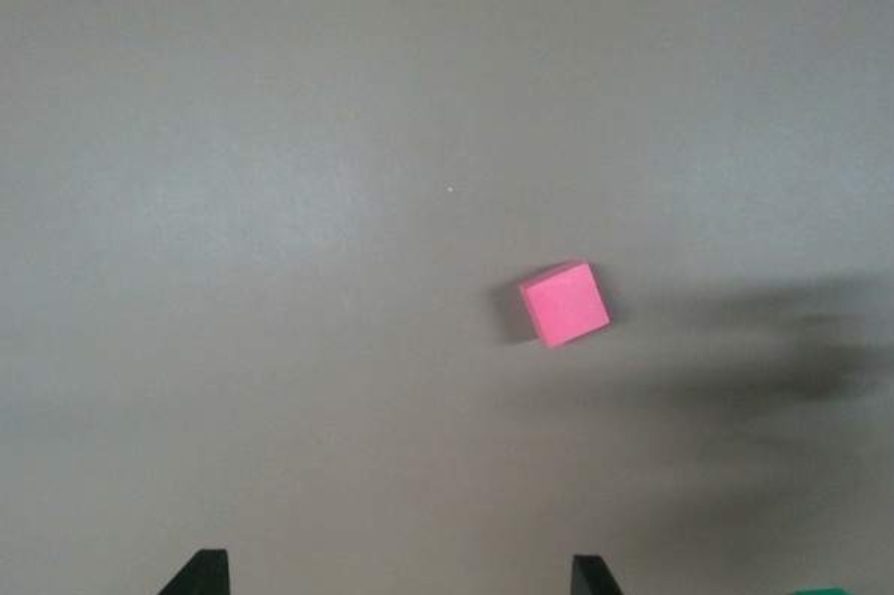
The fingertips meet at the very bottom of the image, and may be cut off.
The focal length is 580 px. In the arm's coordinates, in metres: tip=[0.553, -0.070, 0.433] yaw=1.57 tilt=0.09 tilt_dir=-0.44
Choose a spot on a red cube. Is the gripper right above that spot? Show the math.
Red cube: pixel (562, 304)
Where the gripper would land: (443, 357)
Gap right in the image ≈ 0.111 m
Gap up in the image ≈ 0.055 m
Image right, in the arm's axes = (cos(yaw), sin(yaw)) = (cos(1.57), sin(1.57)) = (0.001, 1.000)
Image up, in the arm's axes = (-sin(yaw), cos(yaw)) = (-1.000, 0.001)
Move = gap right × image right + gap up × image up = 0.111 × (0.001, 1.000) + 0.055 × (-1.000, 0.001) = (-0.055, 0.111) m
New position = tip + move = (0.553, -0.070) + (-0.055, 0.111) = (0.498, 0.041) m
Length of the move = √((-0.055)² + 0.111²) = 0.124 m
Lined up (within 0.02 m)? 0.124 ≥ 0.02, so no
